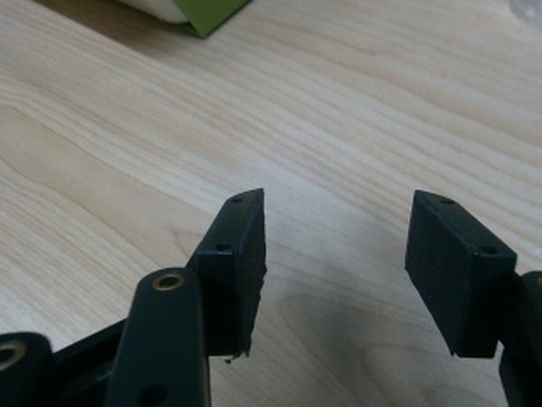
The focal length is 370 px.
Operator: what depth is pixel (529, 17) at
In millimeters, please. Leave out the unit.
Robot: 186
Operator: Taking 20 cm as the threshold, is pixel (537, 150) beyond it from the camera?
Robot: No
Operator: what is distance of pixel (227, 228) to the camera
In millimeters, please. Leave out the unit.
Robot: 81
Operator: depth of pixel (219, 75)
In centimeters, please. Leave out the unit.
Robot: 18.0
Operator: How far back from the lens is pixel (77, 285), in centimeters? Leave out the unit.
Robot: 12.9
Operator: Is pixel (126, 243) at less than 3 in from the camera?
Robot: No
